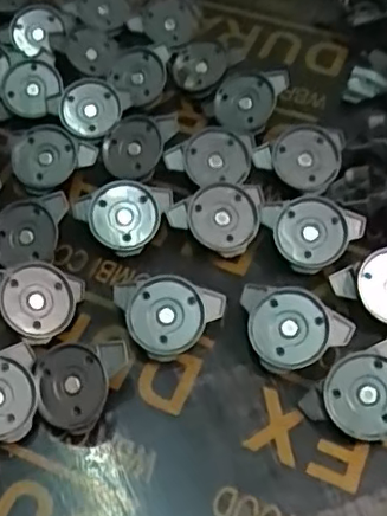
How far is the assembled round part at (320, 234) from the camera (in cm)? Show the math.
Edge pixels: (260, 220), (366, 220)
Actual size ≈ 6.3 cm
Size in pixels = 366 − 260 = 106 px
Focal length ≈ 680 px
Distance = focal length × actual size / size in pixels = 680 × 6.3 / 106 = 40.4 cm
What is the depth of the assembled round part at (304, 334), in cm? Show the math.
Edge pixels: (247, 328), (356, 328)
Actual size ≈ 5.9 cm
Size in pixels = 356 − 247 = 109 px
Distance = focal length × actual size / size in pixels = 680 × 5.9 / 109 = 36.8 cm
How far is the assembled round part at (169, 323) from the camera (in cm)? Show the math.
Edge pixels: (113, 300), (226, 300)
Actual size ≈ 6.3 cm
Size in pixels = 226 − 113 = 113 px
Distance = focal length × actual size / size in pixels = 680 × 6.3 / 113 = 37.9 cm
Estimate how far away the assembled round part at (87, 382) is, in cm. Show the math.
Edge pixels: (77, 343), (77, 435)
Actual size ≈ 4.8 cm
Size in pixels = 435 − 343 = 92 px
Distance = focal length × actual size / size in pixels = 680 × 4.8 / 92 = 35.5 cm
